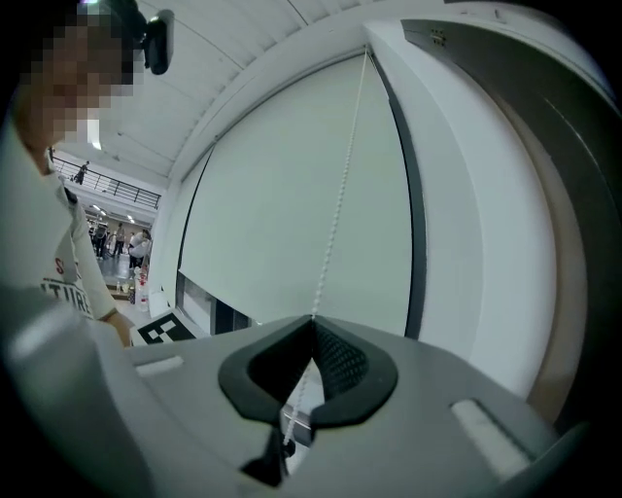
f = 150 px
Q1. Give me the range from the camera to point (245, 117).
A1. Depth: 1.028 meters.

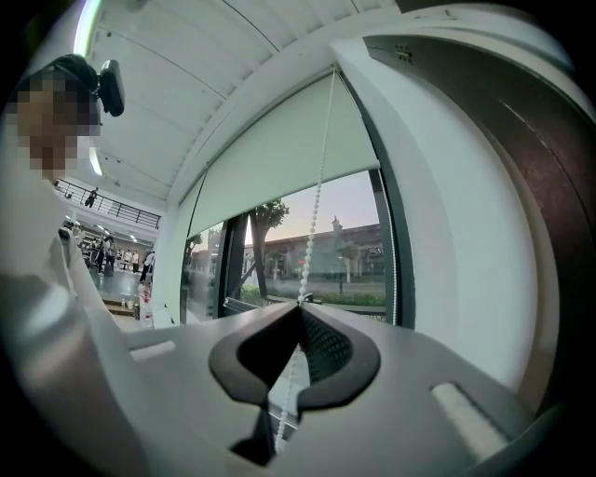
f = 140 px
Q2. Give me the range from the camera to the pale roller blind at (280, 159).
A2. Depth: 0.604 meters.

